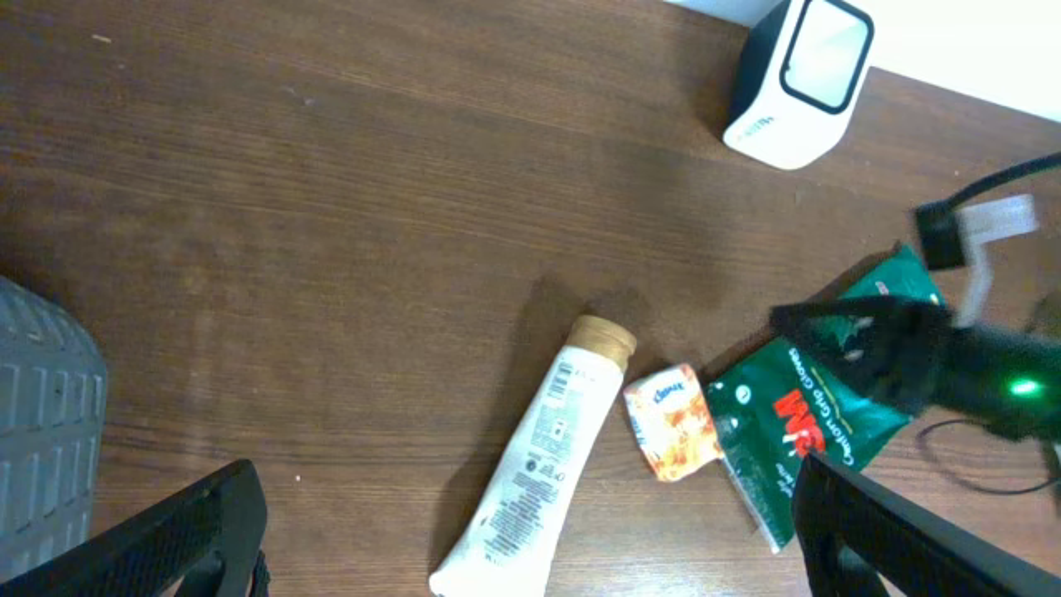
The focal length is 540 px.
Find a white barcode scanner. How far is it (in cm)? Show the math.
Pixel: (804, 55)
Opposite edges: (739, 60), (854, 98)
Apparent size = √((854 − 739)² + (98 − 60)²) = 121 px
True size ≈ 10.5 cm
Depth = focal length × true size ÷ apparent size = 540 × 10.5 ÷ 121 = 46.9 cm
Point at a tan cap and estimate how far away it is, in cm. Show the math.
Pixel: (602, 337)
Opposite edges: (573, 325), (633, 353)
Apparent size = √((633 − 573)² + (353 − 325)²) = 66 px
True size ≈ 4.6 cm
Depth = focal length × true size ÷ apparent size = 540 × 4.6 ÷ 66 = 37.6 cm
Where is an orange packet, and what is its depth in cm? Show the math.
Pixel: (675, 433)
Opposite edges: (656, 374), (689, 473)
Apparent size = √((689 − 656)² + (473 − 374)²) = 104 px
True size ≈ 7.6 cm
Depth = focal length × true size ÷ apparent size = 540 × 7.6 ÷ 104 = 39.5 cm
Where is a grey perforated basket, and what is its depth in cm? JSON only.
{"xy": [53, 372], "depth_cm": 22.4}
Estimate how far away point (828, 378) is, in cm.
46.2
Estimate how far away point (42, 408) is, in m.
0.214
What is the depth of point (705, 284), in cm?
45.7
